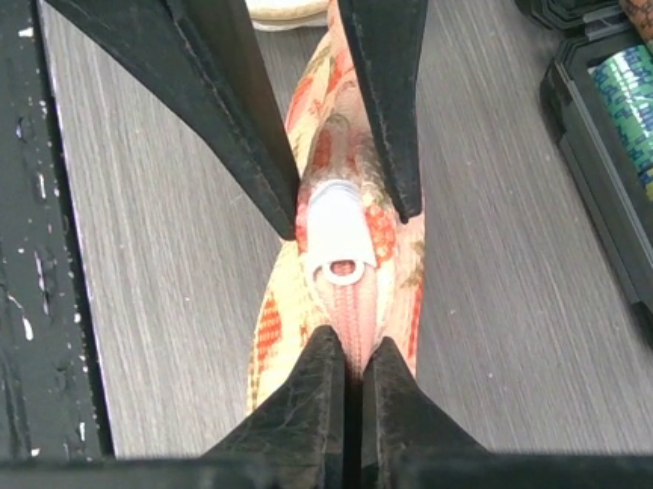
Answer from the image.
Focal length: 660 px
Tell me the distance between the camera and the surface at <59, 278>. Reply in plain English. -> The depth is 40.8 cm.
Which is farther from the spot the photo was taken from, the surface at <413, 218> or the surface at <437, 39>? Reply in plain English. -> The surface at <437, 39> is deeper.
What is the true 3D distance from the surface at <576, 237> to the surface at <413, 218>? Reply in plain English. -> 28.6 cm
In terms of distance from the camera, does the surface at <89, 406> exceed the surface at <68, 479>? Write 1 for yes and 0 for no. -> 1
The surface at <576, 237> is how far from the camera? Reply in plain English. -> 41.2 cm from the camera.
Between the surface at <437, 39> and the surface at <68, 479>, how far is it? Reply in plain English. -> Roughly 44.9 cm.
